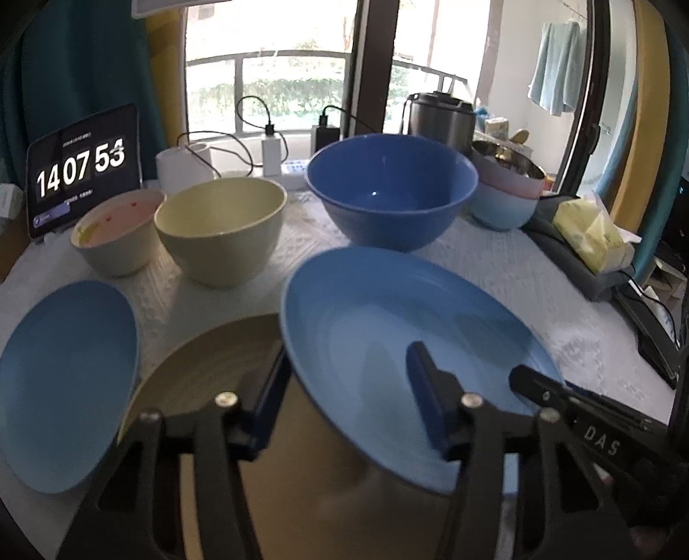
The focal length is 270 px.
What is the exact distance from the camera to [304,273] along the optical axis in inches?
5.86

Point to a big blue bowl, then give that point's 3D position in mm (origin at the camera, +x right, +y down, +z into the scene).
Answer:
(388, 193), at (52, -103, 310)

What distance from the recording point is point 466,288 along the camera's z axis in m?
0.206

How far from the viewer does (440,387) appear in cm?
8.5

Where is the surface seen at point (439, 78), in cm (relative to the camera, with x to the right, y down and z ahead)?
(76.2, -161.8, 165.6)

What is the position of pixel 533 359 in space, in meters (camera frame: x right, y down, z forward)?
(0.142, 0.059, 0.162)

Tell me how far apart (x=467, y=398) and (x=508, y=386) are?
10.7cm

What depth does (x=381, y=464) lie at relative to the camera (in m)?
0.063

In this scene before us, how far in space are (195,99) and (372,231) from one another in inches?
77.99

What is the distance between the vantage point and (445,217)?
0.664 ft

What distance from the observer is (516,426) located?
0.064 meters

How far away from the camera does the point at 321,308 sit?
14.9 cm

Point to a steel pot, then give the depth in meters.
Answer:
(438, 122), 0.265 meters

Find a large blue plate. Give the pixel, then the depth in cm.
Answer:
(393, 331), 16.6 cm

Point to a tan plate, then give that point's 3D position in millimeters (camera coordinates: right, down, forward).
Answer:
[206,370], at (-85, 56, 146)

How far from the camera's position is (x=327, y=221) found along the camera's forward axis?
0.322 meters

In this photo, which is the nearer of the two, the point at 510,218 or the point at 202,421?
the point at 202,421

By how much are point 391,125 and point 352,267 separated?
213.9cm

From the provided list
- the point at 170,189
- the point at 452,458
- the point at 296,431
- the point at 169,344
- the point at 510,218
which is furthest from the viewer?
the point at 170,189

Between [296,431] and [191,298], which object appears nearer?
[296,431]

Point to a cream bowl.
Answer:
[220, 233]

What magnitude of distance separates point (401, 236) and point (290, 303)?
0.124 m

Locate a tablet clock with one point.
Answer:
(81, 170)
